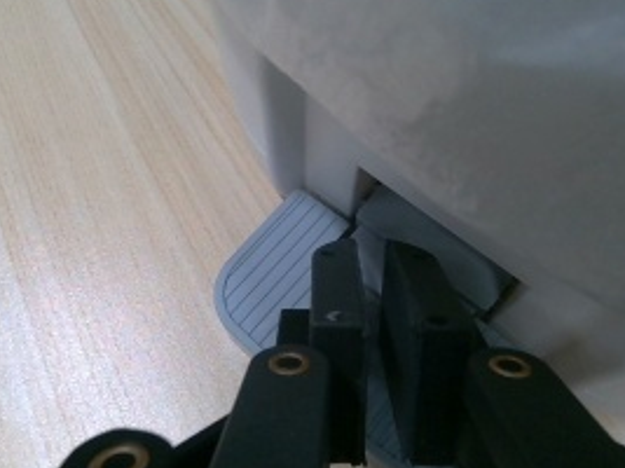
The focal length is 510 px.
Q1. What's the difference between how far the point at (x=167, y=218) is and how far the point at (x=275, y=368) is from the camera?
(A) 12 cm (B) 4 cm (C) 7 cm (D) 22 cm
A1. (C)

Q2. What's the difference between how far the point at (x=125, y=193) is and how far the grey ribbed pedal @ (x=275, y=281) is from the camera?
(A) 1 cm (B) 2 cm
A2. (B)

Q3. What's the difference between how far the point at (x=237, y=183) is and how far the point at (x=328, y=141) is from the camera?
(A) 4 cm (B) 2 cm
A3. (A)

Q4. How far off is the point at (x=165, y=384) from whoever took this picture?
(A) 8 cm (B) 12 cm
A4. (B)

